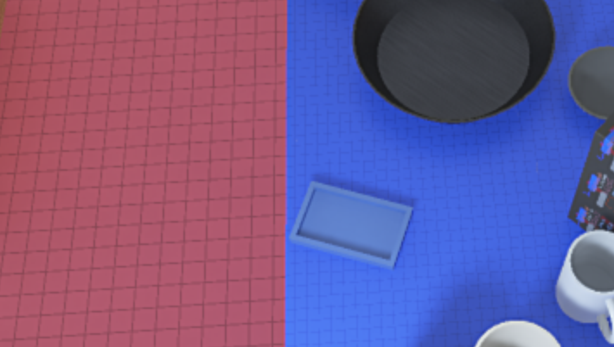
Comparing point (222, 107) with the tray seen at (351, 225), the object at greater depth is point (222, 107).
Of point (9, 144) and the bowl seen at (606, 78), the more remote from the camera is point (9, 144).
Looking through the camera, point (393, 340) is about 87.9 centimeters away.
In camera coordinates, point (540, 69) has a depth of 96.0 centimeters.
The camera sees point (452, 2) at a depth of 105.5 centimeters.
Measured from the camera, point (409, 87) is 101.0 centimeters away.
The estimated distance from the tray seen at (351, 225) to point (9, 144) is 146.8 centimeters.
Point (409, 87) and point (524, 44) are 15.4 centimeters apart.
